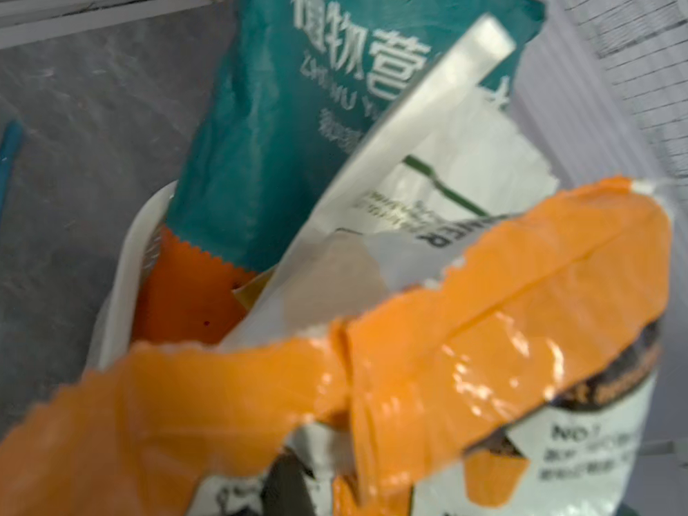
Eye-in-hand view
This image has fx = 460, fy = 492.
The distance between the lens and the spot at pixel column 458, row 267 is 3.7 inches.
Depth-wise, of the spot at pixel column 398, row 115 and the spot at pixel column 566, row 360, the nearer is the spot at pixel column 566, row 360.
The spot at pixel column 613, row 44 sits 14.9 inches from the camera.
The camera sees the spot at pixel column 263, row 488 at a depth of 3.3 inches.
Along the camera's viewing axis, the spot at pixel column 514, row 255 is 3.8 inches out.
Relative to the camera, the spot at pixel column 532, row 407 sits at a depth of 3.9 inches.
